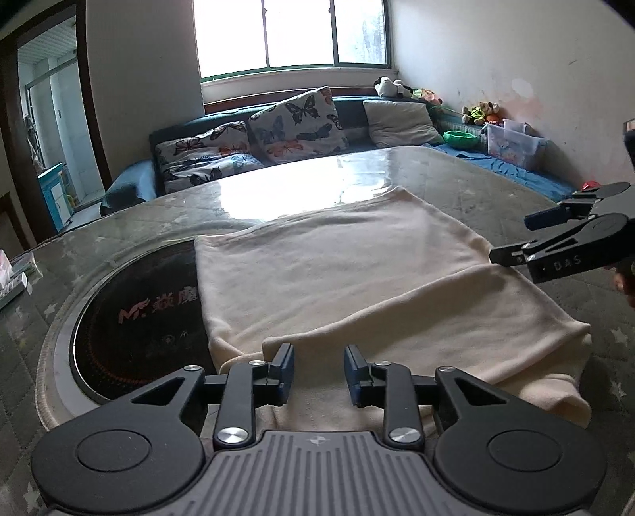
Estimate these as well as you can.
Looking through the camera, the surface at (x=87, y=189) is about 301.7 cm away.
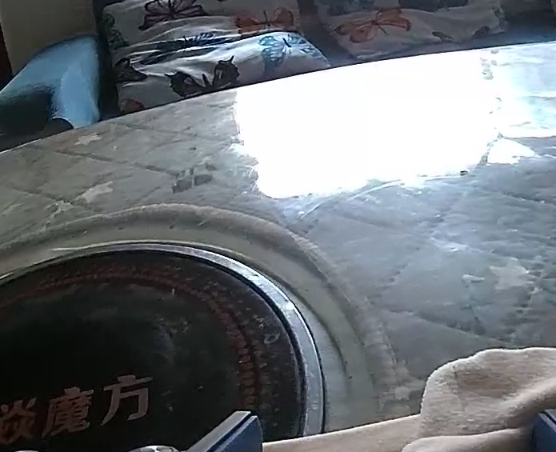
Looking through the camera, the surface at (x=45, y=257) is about 31.9 cm away.
